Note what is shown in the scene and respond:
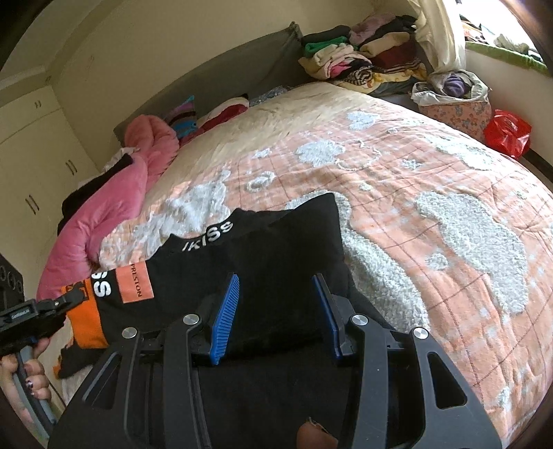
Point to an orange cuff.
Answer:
(86, 321)

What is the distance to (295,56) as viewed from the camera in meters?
1.391

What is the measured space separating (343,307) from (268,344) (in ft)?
0.328

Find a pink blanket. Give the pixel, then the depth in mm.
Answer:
(114, 207), 589 mm

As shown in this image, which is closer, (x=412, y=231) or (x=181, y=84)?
(x=412, y=231)

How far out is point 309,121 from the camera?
0.613 metres

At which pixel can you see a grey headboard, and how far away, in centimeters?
(242,66), 144.7 centimeters

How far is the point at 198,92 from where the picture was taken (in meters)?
1.520

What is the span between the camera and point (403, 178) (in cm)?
24.5

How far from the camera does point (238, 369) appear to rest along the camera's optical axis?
148mm

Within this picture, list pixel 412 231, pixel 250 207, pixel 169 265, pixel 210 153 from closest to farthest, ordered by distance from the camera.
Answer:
pixel 412 231, pixel 169 265, pixel 250 207, pixel 210 153

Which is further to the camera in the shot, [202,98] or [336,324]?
[202,98]

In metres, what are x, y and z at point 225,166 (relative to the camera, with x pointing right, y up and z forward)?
(-0.141, 0.169, 0.573)

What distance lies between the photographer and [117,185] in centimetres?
63.9

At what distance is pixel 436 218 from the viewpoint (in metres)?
0.178

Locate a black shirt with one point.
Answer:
[277,263]

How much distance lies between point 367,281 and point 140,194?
0.817m

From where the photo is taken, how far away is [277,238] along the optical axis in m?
0.243

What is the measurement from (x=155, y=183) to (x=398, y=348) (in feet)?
3.674

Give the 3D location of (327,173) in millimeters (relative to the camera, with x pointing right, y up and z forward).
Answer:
(83, 84, 322)

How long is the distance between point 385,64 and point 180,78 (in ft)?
5.797
